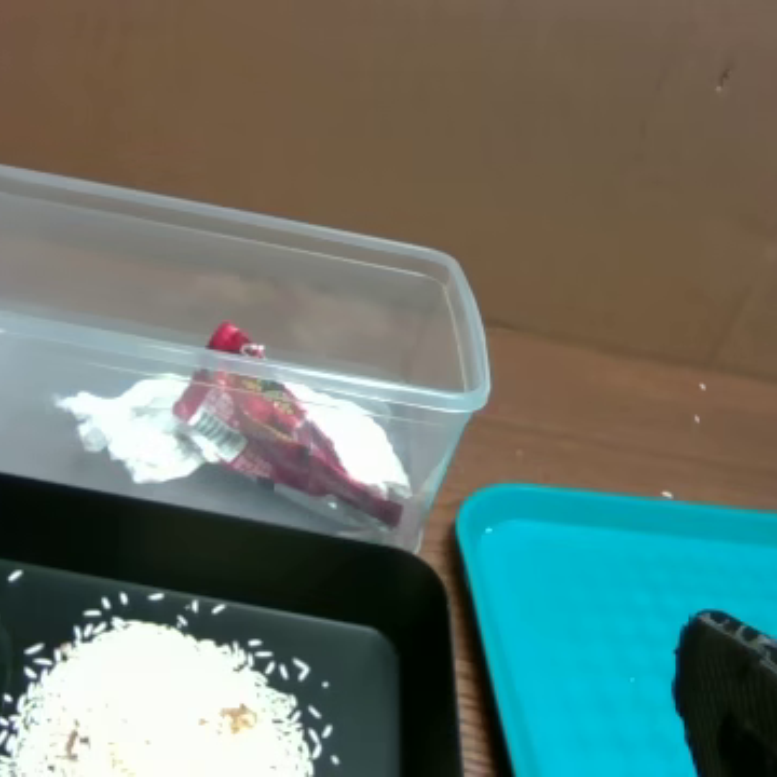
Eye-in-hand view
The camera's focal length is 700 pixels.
Is the teal tray at (594, 568) still farther away than 50cm along the line the tool tip is pointing? (yes/no)
Answer: No
How much left-right adjustment before the fingers are lined up with the teal tray at (594, 568)? Use centimetres. Just the number. Use signs: + is left.
Answer: -13.1
